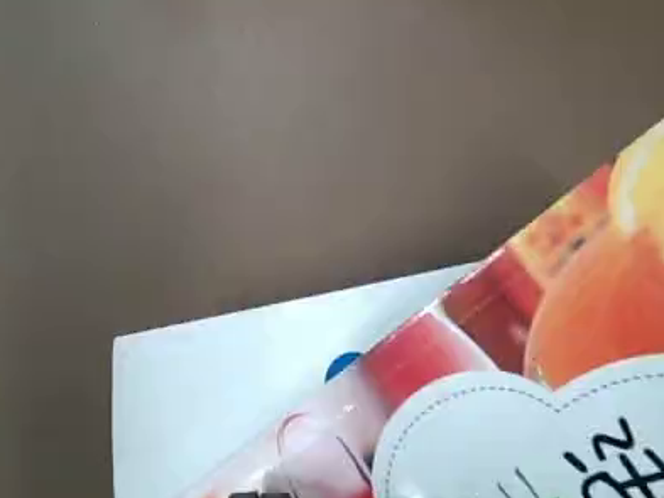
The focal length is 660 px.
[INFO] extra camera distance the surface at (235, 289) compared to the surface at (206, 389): 5.7 cm.
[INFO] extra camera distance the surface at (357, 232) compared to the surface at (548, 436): 9.3 cm.
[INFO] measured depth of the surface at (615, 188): 14.3 cm.
